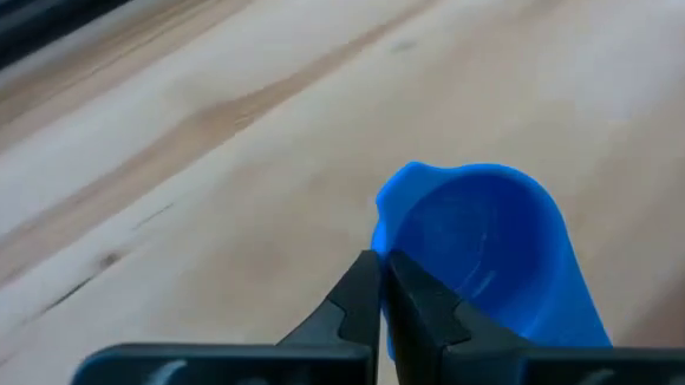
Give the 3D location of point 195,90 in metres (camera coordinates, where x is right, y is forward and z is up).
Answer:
(-0.078, 0.206, 0.054)

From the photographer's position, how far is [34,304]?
18.0 cm

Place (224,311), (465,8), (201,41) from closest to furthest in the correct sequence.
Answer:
(224,311)
(201,41)
(465,8)

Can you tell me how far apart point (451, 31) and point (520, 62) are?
47 mm

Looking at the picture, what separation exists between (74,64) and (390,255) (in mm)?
198

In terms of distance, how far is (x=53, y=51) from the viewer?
0.654ft

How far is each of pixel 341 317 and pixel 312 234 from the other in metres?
0.14

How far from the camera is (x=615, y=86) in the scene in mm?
240

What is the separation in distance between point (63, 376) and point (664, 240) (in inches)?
13.19

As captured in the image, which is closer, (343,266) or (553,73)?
(343,266)

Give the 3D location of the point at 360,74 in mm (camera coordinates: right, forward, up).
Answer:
(10, 219, 67)

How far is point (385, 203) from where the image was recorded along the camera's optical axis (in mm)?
105

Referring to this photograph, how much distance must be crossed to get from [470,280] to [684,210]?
201 millimetres

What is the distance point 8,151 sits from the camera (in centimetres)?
18.9

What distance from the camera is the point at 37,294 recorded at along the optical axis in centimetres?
18.0

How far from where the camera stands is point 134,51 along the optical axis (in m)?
0.20

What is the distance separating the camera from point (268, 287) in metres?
0.19

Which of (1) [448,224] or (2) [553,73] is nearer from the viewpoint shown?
(1) [448,224]

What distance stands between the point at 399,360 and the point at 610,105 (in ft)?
0.78

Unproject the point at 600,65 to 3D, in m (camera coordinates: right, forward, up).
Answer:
(0.165, 0.241, 0.081)

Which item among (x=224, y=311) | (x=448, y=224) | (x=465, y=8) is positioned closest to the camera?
(x=448, y=224)

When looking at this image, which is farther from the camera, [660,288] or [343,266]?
[660,288]

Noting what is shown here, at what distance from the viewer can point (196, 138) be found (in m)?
0.20
